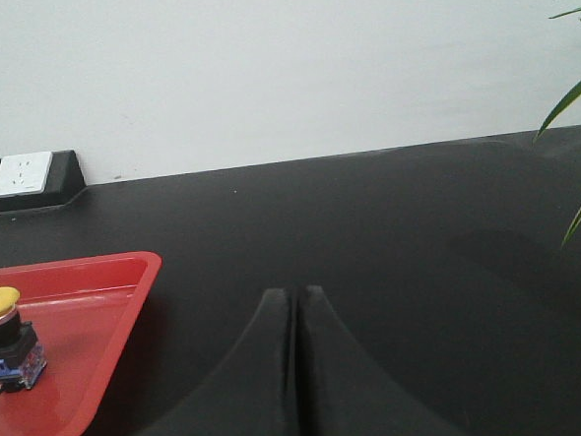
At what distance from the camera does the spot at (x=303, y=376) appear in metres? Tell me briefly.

0.099m.

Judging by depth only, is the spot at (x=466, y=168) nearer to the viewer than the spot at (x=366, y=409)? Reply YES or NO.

NO.

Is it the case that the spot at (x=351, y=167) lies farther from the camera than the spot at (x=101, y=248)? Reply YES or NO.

YES.

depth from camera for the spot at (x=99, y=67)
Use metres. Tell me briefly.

The camera is 0.804m from the spot at (x=99, y=67).

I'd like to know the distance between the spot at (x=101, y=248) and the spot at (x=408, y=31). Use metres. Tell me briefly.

Roughly 0.576m in a straight line.

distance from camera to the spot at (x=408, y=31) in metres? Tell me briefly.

About 0.789m from the camera.

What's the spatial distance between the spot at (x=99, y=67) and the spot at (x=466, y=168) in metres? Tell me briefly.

Looks like 0.608m.

